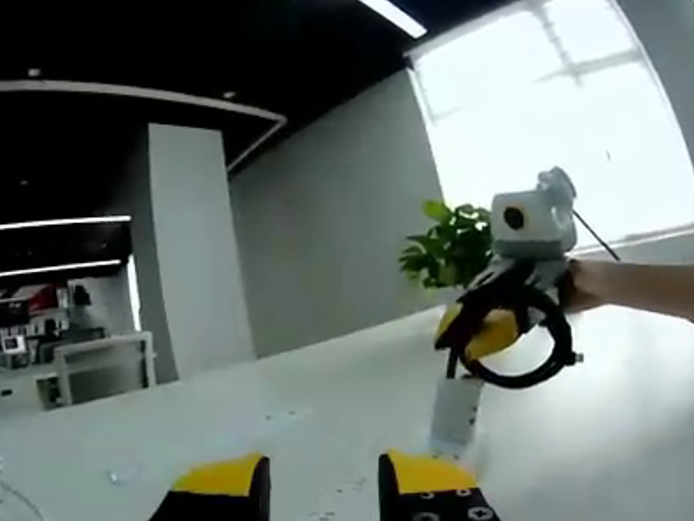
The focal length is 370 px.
- Could you check which is nearer to the camera, the surface at <593, 421> or the power strip located at <326, 511>?
= power strip located at <326, 511>
- nearer the camera? the surface at <221, 93> or the surface at <321, 471>
= surface at <321, 471>
- Camera-to-surface at <81, 374> range? (Unit: cm) Digits only.
= 114.5
